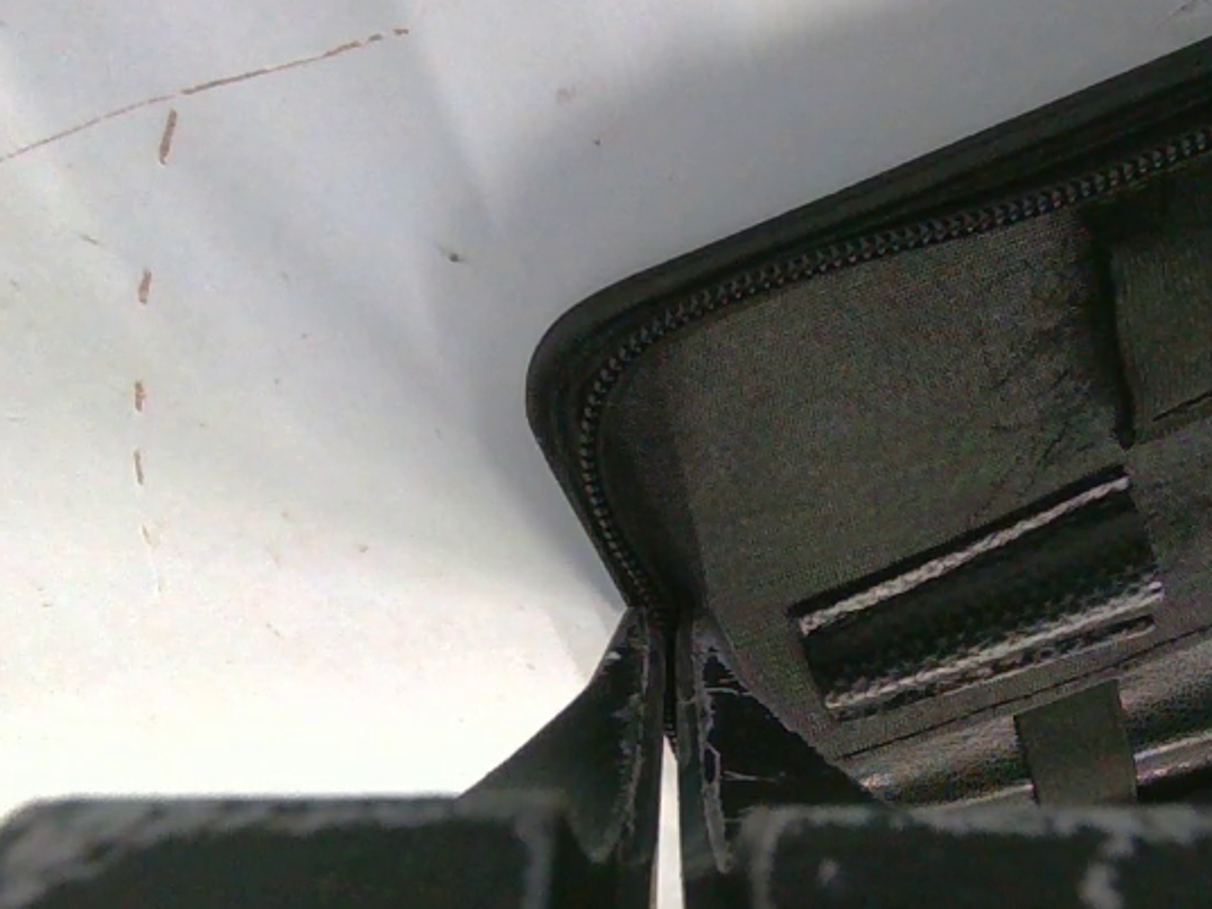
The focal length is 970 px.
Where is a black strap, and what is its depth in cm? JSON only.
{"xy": [1070, 731], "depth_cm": 16.7}
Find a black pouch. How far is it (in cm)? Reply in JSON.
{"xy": [1098, 461], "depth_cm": 14.2}
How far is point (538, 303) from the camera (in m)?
0.13
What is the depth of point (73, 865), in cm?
3.3
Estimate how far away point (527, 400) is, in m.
0.13
